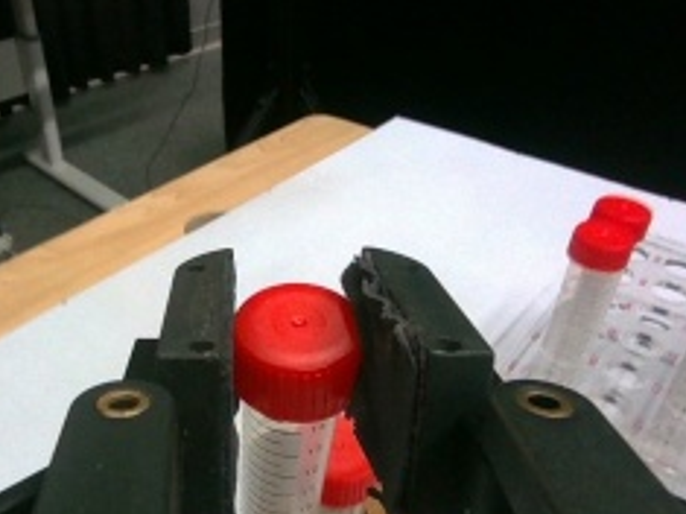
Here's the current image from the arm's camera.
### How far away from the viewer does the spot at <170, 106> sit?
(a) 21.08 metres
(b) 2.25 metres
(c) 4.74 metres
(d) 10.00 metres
b

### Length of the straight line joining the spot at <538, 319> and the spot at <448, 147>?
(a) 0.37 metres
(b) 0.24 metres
b

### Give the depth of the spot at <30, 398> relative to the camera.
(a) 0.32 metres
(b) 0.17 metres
a

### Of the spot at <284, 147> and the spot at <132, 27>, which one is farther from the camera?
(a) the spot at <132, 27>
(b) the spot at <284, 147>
a

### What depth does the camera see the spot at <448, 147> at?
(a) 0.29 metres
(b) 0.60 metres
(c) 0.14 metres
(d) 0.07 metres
b

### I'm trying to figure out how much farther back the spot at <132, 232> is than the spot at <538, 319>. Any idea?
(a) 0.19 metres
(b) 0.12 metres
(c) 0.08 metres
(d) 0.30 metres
c

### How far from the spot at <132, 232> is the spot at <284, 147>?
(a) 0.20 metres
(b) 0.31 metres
a

